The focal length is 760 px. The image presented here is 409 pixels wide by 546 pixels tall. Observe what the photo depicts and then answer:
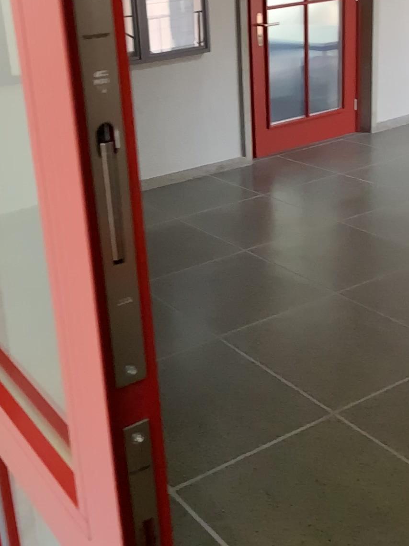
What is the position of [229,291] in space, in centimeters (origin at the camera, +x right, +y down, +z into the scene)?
(12, 9, 369)

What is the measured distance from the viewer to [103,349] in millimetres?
609

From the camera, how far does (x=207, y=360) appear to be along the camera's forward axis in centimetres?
312

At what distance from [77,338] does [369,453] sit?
2.10m

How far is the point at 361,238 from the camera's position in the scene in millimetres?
4246

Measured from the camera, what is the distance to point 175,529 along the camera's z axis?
228 centimetres

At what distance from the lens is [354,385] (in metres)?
2.91

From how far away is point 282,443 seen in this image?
8.58 ft

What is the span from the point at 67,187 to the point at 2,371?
1.60 ft

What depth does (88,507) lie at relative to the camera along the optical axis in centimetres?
67

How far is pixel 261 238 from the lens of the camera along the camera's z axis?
4318 mm

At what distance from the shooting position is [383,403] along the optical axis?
2797 millimetres

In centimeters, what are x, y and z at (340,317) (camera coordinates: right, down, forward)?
(59, 19, 340)

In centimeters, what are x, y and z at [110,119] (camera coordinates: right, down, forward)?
(-7, -11, 54)
